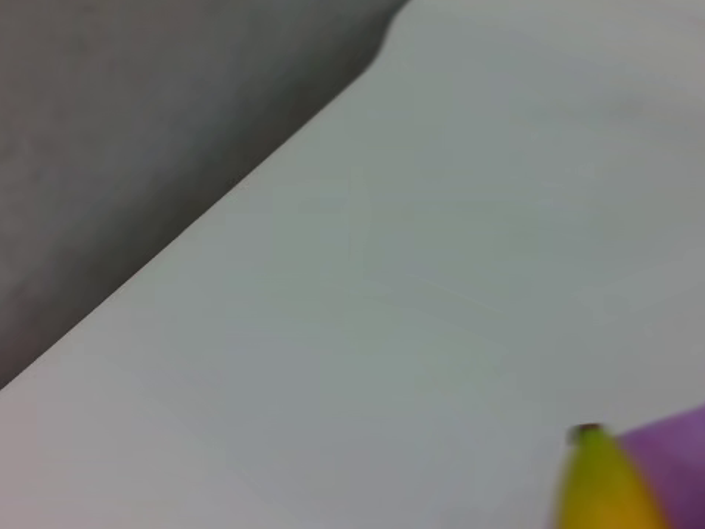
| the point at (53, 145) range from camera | 48.1 centimetres. |
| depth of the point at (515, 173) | 45.4 centimetres. |
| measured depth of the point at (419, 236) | 45.4 centimetres. |
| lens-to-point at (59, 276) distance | 52.3 centimetres. |
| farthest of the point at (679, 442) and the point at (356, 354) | The point at (356, 354). |
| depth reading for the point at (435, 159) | 48.3 centimetres. |
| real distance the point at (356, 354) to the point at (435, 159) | 12.2 centimetres. |
